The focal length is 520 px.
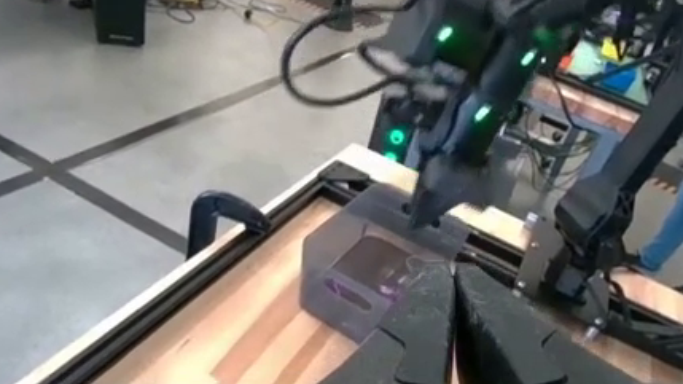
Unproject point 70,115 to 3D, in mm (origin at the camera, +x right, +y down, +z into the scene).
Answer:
(-1194, -340, 2469)

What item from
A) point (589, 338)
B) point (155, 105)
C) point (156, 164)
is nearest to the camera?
point (589, 338)

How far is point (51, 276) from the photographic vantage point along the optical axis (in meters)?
1.678

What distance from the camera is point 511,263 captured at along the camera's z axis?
704mm

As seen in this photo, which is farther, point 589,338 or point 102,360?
point 589,338

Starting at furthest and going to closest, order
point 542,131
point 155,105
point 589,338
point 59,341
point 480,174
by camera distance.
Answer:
point 542,131
point 155,105
point 59,341
point 589,338
point 480,174

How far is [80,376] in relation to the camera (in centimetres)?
45.8

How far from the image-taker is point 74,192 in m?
2.029

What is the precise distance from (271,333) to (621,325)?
440 mm

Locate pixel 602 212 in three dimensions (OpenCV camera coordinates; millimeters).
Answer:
(303, 24, 564)

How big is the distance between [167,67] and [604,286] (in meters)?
2.899

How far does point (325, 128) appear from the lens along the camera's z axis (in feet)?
9.496

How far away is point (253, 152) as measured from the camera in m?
2.531

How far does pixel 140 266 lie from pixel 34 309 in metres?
0.311

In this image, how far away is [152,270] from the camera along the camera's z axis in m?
1.778

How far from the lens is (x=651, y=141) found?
1.746ft

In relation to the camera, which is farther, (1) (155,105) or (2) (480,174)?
(1) (155,105)

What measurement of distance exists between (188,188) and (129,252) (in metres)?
0.435

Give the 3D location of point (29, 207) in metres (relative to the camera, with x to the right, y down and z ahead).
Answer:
(-1.060, 0.056, 1.911)

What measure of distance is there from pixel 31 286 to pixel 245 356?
139.3 centimetres

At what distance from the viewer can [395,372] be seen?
0.062m

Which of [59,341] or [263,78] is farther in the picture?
[263,78]

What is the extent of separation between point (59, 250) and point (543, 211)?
209.4cm
